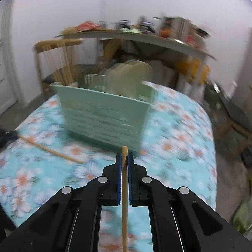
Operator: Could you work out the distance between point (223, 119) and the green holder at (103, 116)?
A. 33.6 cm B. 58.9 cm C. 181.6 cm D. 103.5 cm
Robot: C
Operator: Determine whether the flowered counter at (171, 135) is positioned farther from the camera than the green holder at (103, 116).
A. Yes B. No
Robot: A
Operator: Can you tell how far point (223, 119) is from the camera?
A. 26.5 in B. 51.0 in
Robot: B
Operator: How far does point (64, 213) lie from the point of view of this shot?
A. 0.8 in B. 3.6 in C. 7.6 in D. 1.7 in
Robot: D
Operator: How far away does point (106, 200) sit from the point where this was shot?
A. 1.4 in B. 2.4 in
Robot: B
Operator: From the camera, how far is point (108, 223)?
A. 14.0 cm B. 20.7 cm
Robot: A
